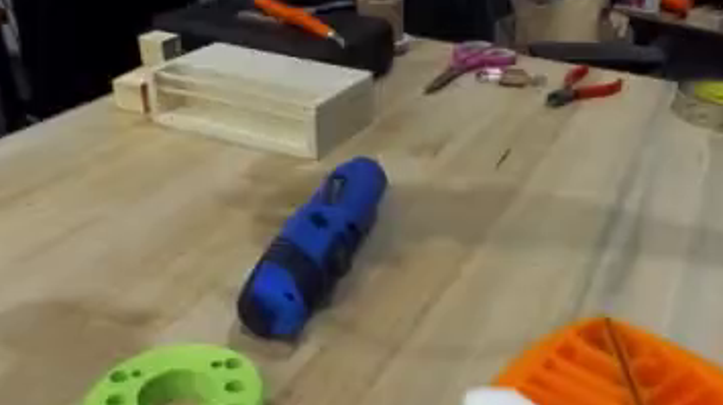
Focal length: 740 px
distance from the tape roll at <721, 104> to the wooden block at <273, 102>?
approx 0.465 m

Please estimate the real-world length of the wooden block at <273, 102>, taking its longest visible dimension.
0.215 m end to end.

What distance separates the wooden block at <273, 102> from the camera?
0.673 m.

